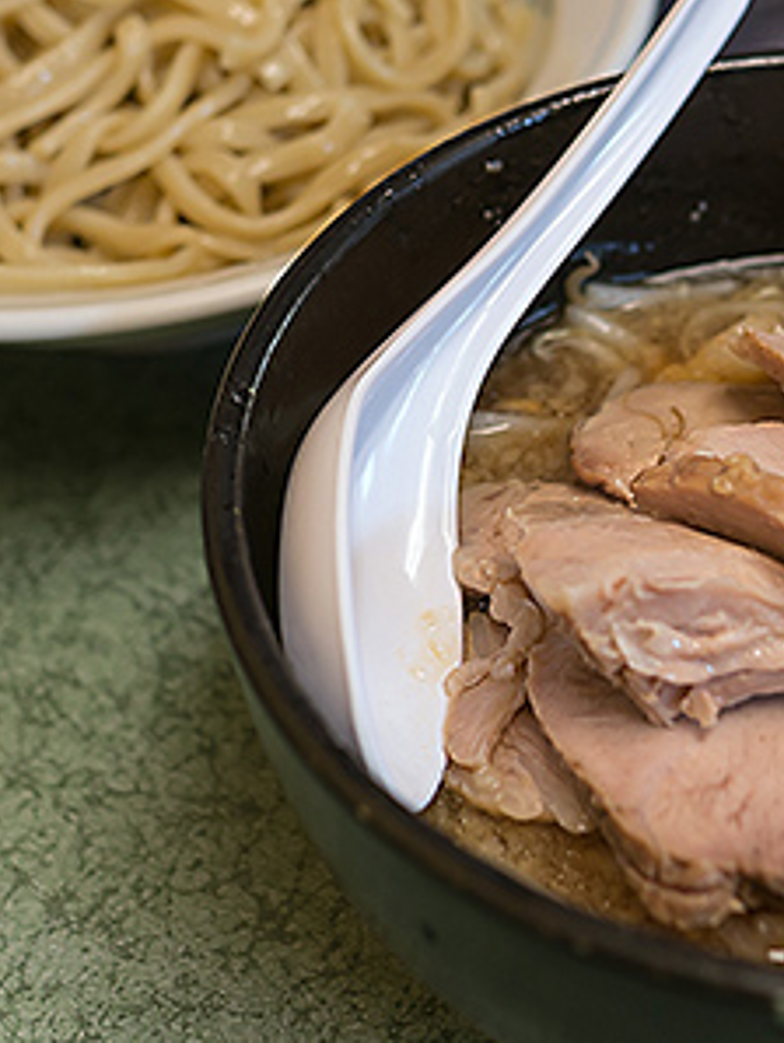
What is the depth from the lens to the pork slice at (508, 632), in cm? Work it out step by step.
Edges: (519, 480), (523, 823)
Real size across the line of sight ≈ 4.5 cm
Size in the image = √((523 - 519)² + (823 - 480)²) = 343 px
Focal length ≈ 2030 px
Depth = focal length × real size / size in the image = 2030 × 4.5 / 343 = 26.6 cm
